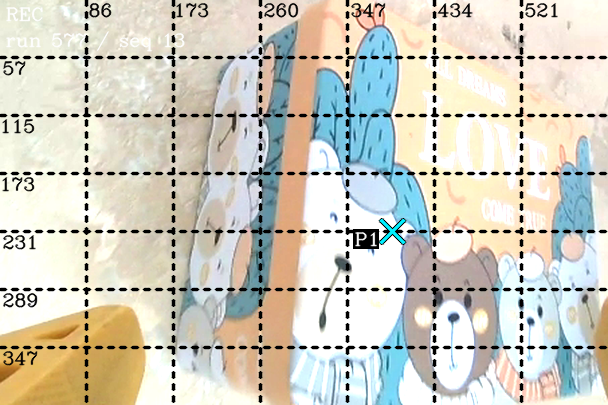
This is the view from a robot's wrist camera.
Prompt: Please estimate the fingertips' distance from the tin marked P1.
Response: Approximately 2.7 inches.

